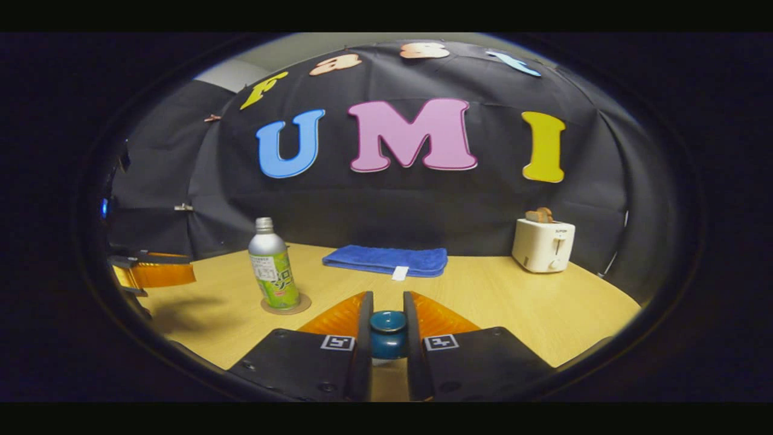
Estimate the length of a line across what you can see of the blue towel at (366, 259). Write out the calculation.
Physical size ~ 34.9 cm
Opposite edges: (322, 258), (446, 263)
Size in pixels = sqrt((446 - 322)**2 + (263 - 258)**2) = 124 px
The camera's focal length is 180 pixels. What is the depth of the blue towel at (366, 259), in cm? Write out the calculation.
Distance from the camera = focal length * physical size / size in pixels = 180 * 34.9 / 124 = 50.7 cm
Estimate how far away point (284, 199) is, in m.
0.605
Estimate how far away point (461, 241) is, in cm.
54.9
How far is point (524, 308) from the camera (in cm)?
22.4
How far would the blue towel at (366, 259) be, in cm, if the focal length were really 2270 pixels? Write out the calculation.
Distance from the camera = focal length * physical size / size in pixels = 2270 * 34.9 / 124 = 638.9 cm
